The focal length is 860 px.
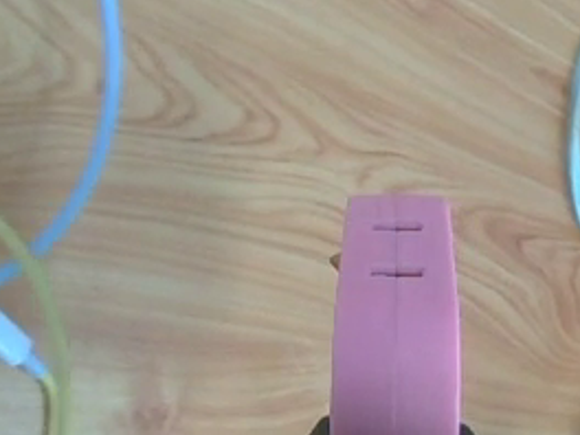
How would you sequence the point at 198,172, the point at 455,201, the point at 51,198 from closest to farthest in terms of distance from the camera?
the point at 51,198
the point at 198,172
the point at 455,201

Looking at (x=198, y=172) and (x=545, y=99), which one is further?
(x=545, y=99)

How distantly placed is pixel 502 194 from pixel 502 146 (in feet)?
0.06

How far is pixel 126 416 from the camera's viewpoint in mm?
249

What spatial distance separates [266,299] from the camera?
0.28 metres

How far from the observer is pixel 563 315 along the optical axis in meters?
0.36

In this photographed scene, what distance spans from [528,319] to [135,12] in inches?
7.83

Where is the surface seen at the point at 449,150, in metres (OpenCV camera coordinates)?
(0.059, -0.025, 0.319)

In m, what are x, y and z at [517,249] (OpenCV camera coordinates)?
(0.093, 0.013, 0.344)

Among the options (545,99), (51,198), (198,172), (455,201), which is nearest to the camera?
(51,198)

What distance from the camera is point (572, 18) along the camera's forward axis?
1.172 ft

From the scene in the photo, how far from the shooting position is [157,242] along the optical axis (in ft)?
0.83

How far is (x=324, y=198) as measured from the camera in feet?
0.94

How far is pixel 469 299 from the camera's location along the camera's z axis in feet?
1.08

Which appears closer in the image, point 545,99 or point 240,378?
point 240,378

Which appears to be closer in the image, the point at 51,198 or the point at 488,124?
the point at 51,198

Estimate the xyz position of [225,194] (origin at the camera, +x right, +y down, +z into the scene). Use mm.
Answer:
(-19, -6, 266)

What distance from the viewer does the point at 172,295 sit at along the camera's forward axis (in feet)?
0.84

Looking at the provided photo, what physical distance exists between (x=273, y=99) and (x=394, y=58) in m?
0.05

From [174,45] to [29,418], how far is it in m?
0.11

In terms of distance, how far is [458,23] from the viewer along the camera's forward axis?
1.045 ft
